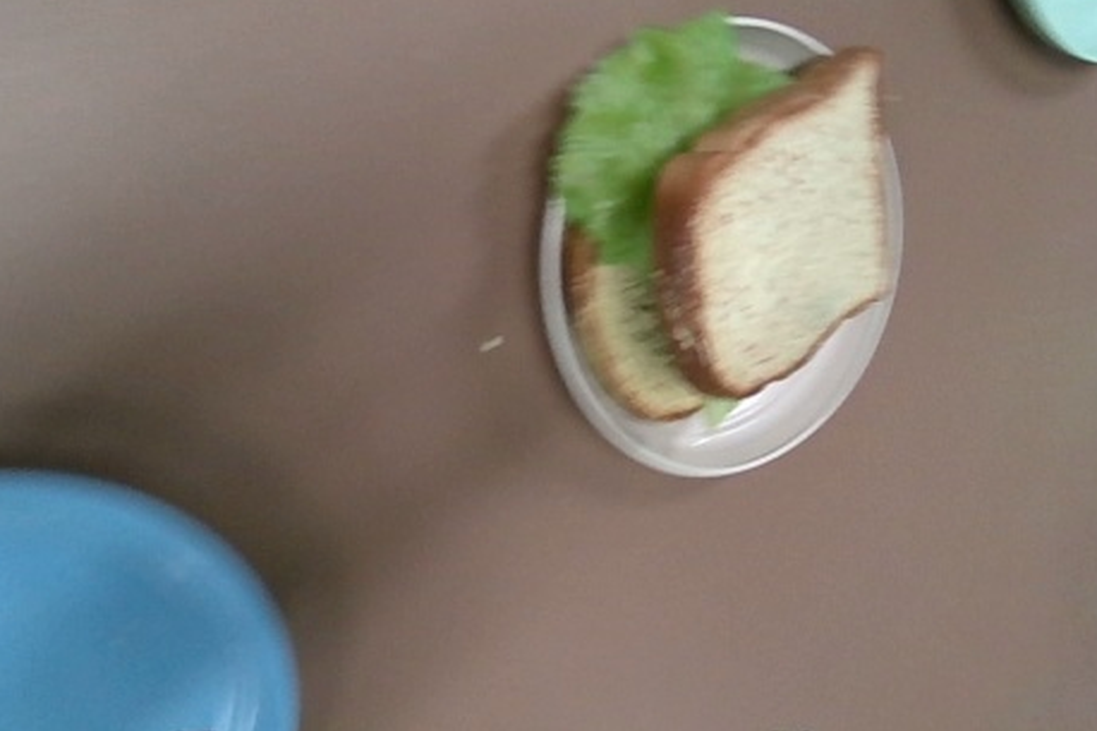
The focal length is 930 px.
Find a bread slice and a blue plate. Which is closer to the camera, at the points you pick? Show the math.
Bread slice: pixel (770, 212), depth ≈ 36.7 cm
Blue plate: pixel (3, 636), depth ≈ 30.7 cm
Depths: 30.7 < 36.7
Closer: blue plate
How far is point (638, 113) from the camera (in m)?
0.377
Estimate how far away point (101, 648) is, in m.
0.323
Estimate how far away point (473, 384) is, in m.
0.387
